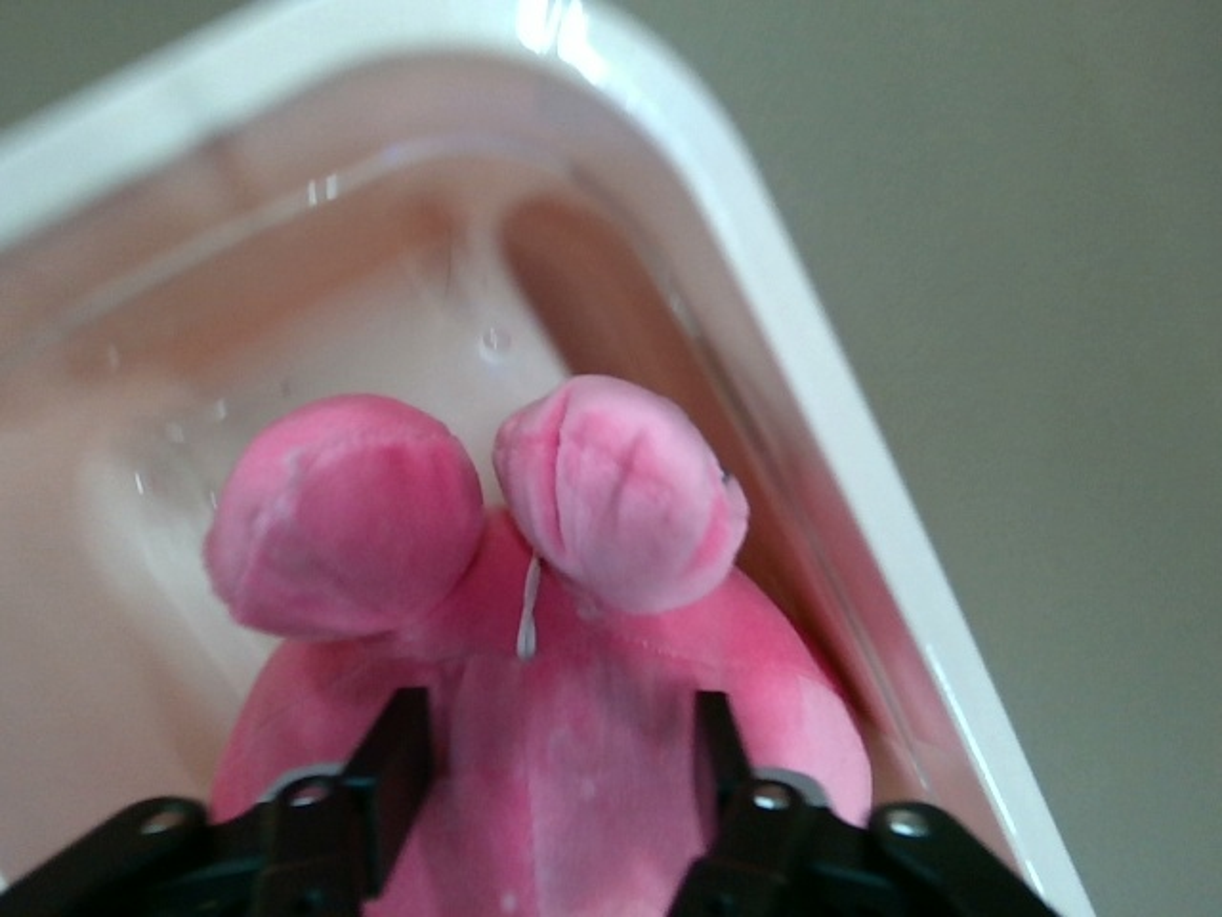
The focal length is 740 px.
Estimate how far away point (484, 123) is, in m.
0.178
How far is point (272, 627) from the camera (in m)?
0.150
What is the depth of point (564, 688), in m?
0.161
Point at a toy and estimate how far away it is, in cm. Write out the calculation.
Pixel: (562, 619)
Opposite edges: (274, 654), (803, 642)
Apparent size = √((803 − 274)² + (654 − 642)²) = 529 px
Physical size ≈ 12.5 cm
Distance from the camera = focal length × physical size ÷ apparent size = 740 × 12.5 ÷ 529 = 17.5 cm
